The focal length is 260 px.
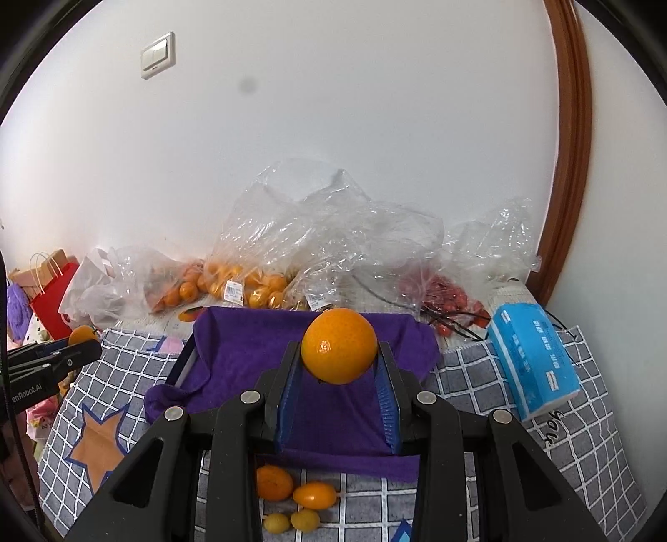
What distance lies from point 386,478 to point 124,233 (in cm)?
75.0

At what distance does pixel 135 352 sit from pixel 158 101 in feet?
1.585

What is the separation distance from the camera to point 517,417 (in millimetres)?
229

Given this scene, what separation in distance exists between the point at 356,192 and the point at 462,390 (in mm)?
337

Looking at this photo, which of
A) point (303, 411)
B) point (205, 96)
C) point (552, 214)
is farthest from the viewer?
point (552, 214)

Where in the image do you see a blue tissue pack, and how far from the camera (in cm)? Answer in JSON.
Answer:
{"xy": [534, 359], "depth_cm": 23.2}

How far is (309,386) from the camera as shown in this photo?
12.09 inches

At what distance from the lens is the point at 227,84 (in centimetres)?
31.1

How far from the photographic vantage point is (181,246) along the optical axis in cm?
50.9

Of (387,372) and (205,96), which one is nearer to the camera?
(387,372)

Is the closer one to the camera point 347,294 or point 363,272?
point 363,272

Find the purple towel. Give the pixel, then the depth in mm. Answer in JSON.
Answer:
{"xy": [259, 346], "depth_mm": 362}

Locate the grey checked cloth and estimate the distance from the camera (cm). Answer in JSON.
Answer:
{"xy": [480, 375], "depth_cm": 28.8}

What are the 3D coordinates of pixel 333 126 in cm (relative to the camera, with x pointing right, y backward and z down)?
(-0.8, -36.1, -25.5)

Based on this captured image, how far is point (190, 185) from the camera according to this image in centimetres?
42.5

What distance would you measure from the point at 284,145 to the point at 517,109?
1.405ft

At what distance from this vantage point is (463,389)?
283 millimetres

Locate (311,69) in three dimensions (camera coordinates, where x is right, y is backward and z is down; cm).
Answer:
(-4.3, -30.2, -33.9)

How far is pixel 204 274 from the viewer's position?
480 millimetres

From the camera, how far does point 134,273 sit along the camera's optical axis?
1.064 feet
